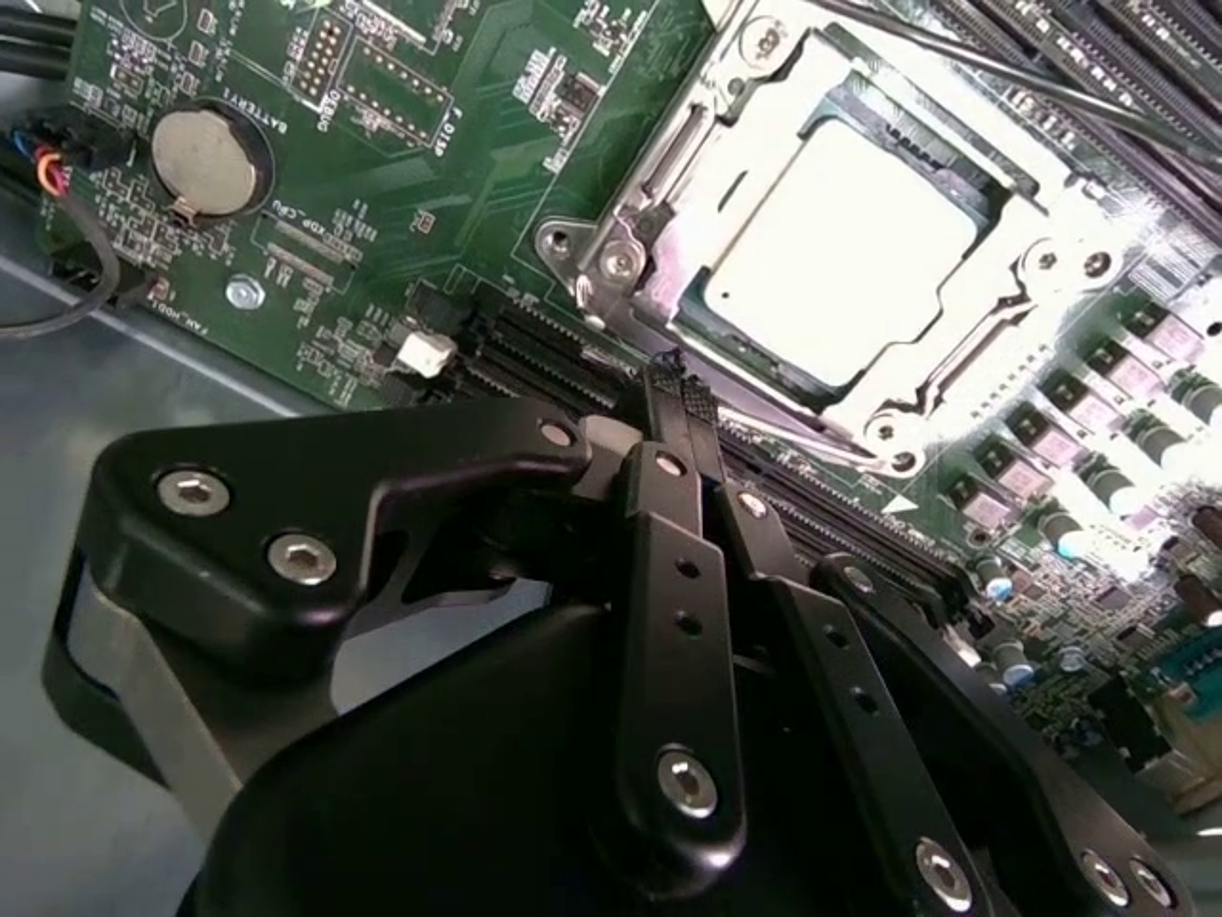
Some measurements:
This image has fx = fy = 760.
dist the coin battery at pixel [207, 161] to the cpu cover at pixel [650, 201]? 86 millimetres
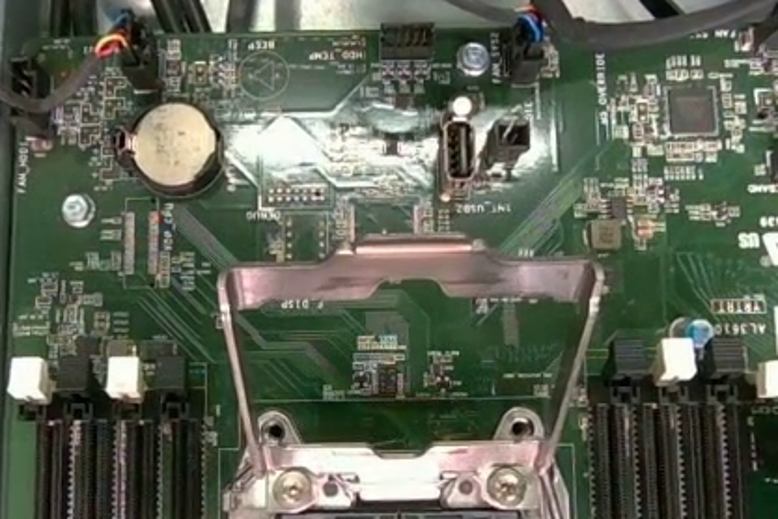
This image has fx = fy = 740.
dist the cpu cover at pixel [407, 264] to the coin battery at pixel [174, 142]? 82 millimetres
